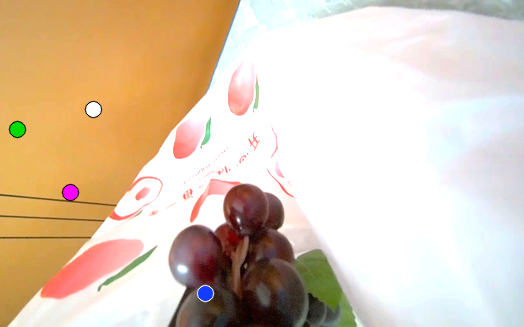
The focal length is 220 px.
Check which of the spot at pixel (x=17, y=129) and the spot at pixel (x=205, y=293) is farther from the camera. the spot at pixel (x=17, y=129)
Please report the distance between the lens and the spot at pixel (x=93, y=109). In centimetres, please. 36.8 centimetres
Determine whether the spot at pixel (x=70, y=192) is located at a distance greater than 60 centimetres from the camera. no
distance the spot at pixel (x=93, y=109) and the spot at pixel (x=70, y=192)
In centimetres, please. 15.9 centimetres
